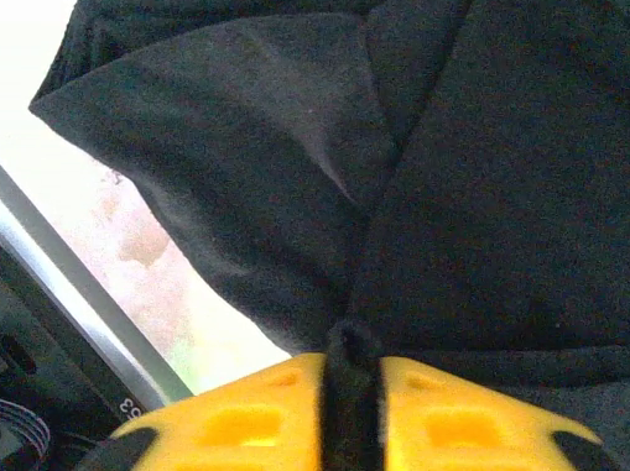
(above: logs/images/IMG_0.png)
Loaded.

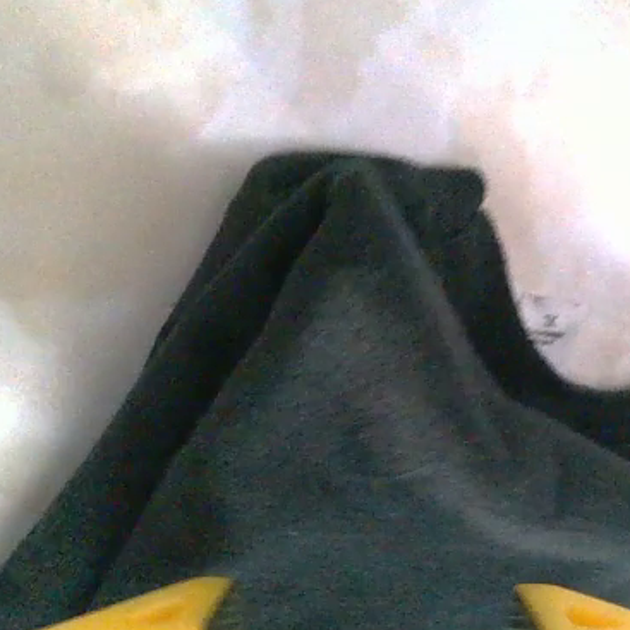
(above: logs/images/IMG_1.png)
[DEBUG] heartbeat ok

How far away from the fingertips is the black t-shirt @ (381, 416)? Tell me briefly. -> Roughly 3.7 cm.
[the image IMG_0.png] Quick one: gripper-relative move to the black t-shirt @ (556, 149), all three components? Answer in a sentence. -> Head 5.2 cm to the right, 3.0 cm up and 4.8 cm forward.
